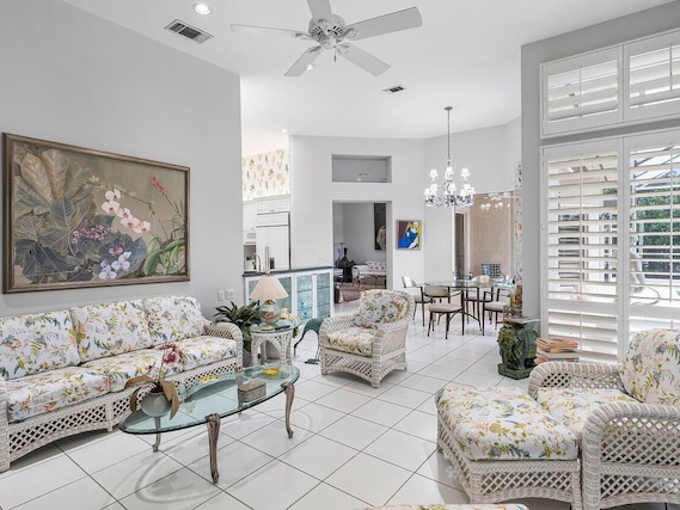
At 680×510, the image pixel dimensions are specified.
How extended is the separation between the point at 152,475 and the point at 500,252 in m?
9.49

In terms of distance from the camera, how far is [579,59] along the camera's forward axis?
3.74 metres

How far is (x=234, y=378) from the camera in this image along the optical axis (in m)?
3.05

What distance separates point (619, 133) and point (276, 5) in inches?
133

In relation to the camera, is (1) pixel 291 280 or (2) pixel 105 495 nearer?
(2) pixel 105 495

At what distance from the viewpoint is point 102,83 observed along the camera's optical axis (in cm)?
363

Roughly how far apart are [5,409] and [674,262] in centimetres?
512

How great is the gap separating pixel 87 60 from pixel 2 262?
1.95 metres

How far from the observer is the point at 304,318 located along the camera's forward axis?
6.25m

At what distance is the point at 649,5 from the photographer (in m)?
3.42

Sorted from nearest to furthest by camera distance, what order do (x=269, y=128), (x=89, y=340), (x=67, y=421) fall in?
(x=67, y=421) < (x=89, y=340) < (x=269, y=128)

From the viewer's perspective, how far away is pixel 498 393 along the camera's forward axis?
2465mm

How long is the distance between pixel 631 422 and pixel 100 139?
4.56m

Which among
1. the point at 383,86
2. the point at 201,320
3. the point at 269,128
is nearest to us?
the point at 201,320

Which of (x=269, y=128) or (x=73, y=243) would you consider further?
(x=269, y=128)

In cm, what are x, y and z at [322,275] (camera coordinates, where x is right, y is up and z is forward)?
(-31, -35, 659)

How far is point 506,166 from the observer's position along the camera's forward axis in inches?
284

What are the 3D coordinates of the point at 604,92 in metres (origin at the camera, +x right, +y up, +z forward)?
(2.49, 1.53, 3.59)

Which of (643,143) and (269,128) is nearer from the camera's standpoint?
(643,143)

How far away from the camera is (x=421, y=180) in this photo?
26.9 ft

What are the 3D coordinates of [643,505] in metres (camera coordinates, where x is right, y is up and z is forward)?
(1.67, -1.38, 2.09)

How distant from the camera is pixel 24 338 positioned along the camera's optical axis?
294cm

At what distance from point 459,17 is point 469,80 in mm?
1663
